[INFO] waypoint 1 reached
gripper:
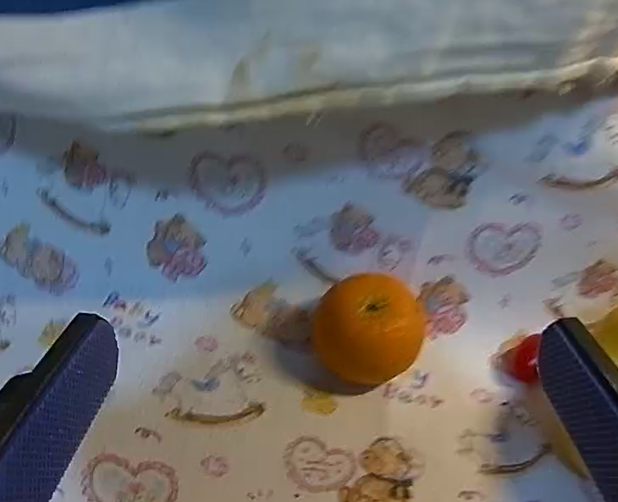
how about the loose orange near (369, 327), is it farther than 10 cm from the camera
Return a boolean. true
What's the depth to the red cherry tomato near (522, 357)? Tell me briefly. Somewhere near 23.9 cm.
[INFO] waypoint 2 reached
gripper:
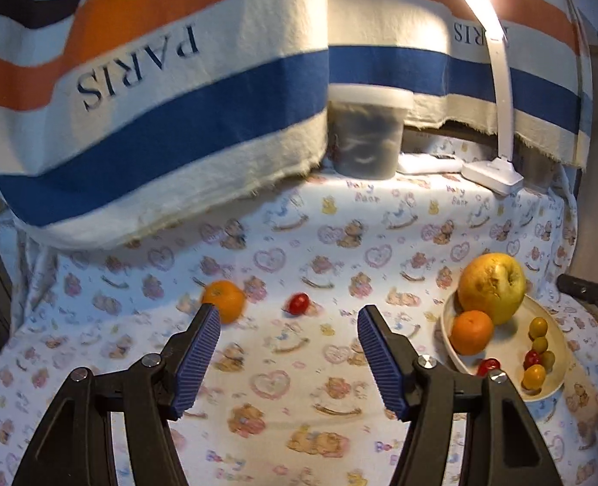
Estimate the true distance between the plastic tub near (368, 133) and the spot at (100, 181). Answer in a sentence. That's roughly 28.1 cm.
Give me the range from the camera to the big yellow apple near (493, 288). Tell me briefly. Roughly 23.0 cm from the viewpoint.
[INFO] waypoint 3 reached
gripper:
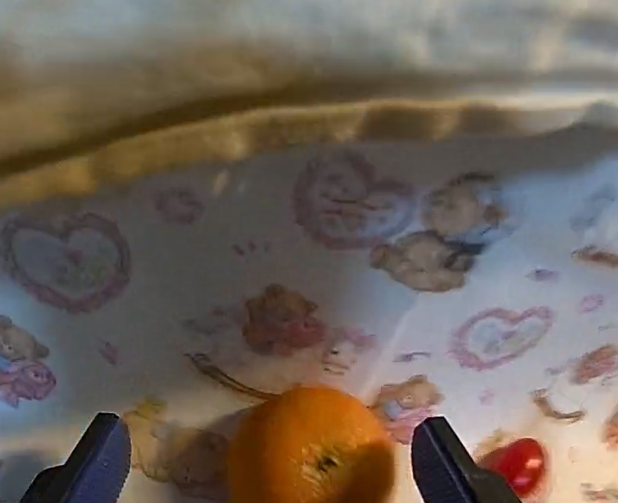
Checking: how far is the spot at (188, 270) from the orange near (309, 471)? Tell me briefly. Approximately 6.0 cm.
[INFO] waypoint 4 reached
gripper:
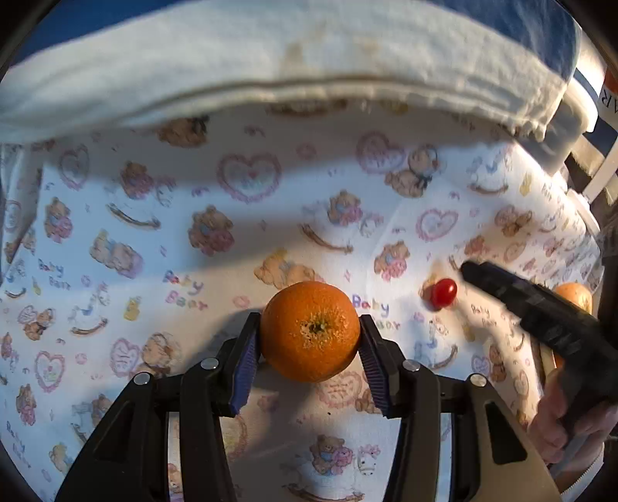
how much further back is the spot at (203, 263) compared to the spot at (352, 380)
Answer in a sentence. The spot at (203, 263) is farther by 2.4 cm.
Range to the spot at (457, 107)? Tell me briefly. About 6.1 cm.
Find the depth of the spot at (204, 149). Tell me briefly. About 10.9 cm from the camera.
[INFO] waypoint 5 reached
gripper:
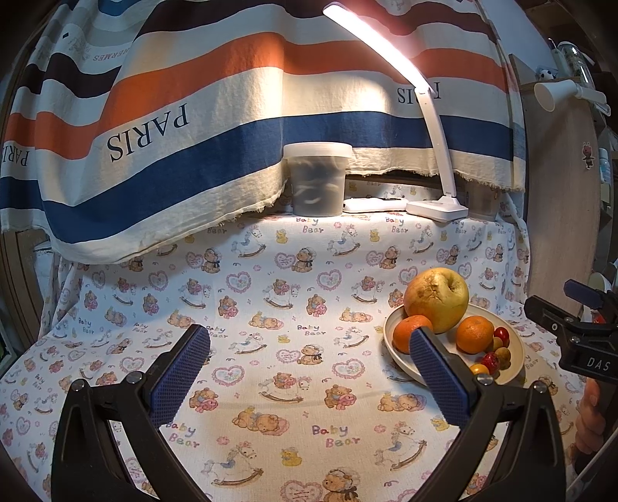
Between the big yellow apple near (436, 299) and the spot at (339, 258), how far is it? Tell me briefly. Approximately 14.9 cm.
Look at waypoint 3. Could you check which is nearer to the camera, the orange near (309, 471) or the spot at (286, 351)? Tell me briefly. The orange near (309, 471), it seems.
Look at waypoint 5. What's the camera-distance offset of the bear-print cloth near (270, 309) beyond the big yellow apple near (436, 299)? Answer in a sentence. Depth difference is 9.0 cm.
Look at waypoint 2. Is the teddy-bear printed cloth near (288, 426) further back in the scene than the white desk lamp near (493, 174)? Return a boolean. false
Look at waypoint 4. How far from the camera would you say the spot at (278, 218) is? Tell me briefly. 14.4 cm, roughly.
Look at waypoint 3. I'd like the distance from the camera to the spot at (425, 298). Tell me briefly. 13.1 cm or so.
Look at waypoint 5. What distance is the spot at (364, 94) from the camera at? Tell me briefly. 31.6 cm from the camera.
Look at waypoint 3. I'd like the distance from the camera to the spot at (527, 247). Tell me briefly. Depth: 12.2 cm.
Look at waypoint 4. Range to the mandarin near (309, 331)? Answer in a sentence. That's 9.6 cm.
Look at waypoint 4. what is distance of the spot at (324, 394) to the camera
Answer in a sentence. Its depth is about 11.6 cm.
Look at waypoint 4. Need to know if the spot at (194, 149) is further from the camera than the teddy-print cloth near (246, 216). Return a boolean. false
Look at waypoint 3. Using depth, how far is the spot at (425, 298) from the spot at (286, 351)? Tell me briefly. Around 4.3 cm, point to point.
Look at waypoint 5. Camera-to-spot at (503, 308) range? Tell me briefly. About 37.2 cm.
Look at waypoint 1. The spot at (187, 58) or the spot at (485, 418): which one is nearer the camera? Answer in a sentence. The spot at (187, 58) is closer to the camera.
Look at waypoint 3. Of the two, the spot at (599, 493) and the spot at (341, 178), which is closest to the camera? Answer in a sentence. The spot at (341, 178) is closer.
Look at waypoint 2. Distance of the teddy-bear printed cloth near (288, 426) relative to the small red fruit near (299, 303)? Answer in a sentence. I get 14.4 cm.
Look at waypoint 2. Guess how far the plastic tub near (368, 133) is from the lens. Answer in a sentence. The camera is 26.5 cm from the plastic tub near (368, 133).
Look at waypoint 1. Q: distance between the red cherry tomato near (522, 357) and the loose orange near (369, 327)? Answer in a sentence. They're about 8.6 cm apart.
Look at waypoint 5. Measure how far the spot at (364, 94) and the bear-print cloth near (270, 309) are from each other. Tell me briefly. Around 37.9 cm.
